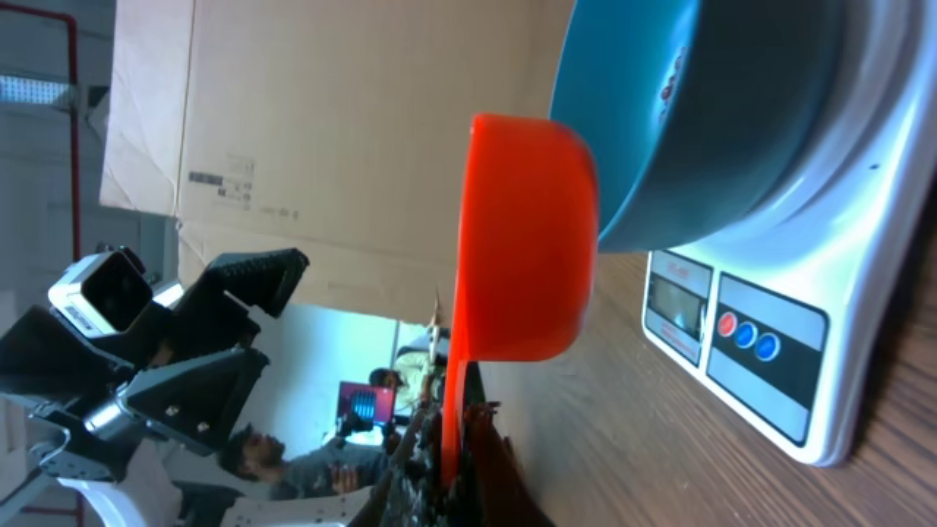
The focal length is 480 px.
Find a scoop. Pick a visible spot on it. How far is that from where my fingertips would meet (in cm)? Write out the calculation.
Where the fingertips would meet: pixel (463, 435), depth: about 9.5 cm
Scoop: pixel (529, 226), depth: about 9.6 cm
Forward = object depth - fingertip depth = 9.6 - 9.5 = 0.1 cm
Right of the fingertips: about 1.3 cm
Down from the fingertips: about -4.2 cm
Distance = sqrt(forward^2 + right^2 + down^2) = sqrt(0.1^2 + 1.3^2 + (-4.2)^2) = 4.4 cm
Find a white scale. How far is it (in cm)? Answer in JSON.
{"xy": [766, 294], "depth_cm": 20.3}
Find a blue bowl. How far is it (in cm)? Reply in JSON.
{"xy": [694, 78], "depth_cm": 13.7}
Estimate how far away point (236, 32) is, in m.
0.919
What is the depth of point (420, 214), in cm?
104.5
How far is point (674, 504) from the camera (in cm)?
28.1
